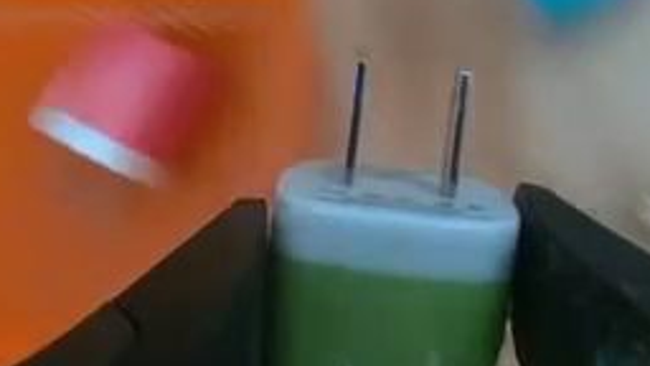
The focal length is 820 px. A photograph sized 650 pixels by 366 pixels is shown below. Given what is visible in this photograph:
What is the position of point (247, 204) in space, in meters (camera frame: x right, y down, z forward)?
(-0.010, 0.002, 0.102)

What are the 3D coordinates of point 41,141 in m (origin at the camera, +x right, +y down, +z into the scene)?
(-0.083, -0.012, 0.239)

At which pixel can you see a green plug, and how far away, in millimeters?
(387,344), 92 millimeters

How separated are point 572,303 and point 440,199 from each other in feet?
0.06

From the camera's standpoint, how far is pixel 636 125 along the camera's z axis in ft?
0.64

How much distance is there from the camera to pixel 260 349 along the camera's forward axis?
93 millimetres

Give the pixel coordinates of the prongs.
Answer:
(458, 130)

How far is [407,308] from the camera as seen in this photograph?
92 mm

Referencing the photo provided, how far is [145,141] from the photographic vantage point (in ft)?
0.66

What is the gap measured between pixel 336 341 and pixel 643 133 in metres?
0.13

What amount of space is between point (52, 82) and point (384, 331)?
17.8cm

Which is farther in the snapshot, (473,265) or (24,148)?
(24,148)

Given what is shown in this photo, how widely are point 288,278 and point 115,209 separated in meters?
0.15

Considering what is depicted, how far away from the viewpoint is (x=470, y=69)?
20.9 centimetres

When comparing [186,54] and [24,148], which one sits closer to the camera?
[186,54]

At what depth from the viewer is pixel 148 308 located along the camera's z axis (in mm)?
73

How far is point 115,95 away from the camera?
201 millimetres

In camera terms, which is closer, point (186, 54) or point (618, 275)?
point (618, 275)

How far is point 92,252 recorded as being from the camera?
23.0 centimetres
